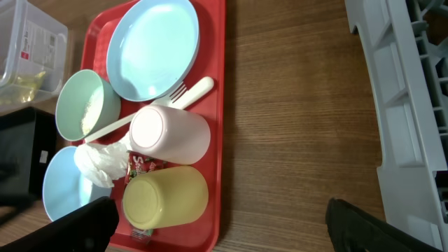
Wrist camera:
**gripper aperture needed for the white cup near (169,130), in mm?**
Maybe 62 millimetres.

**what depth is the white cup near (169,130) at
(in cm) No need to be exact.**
Roughly 24 centimetres from the viewpoint.

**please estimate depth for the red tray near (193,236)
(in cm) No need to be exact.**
About 29 centimetres.

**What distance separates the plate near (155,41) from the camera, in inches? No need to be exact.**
I'd estimate 15 inches.

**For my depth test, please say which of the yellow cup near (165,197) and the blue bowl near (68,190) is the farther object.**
I think the blue bowl.

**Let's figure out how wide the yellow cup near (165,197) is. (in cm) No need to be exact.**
It's about 6 centimetres across.

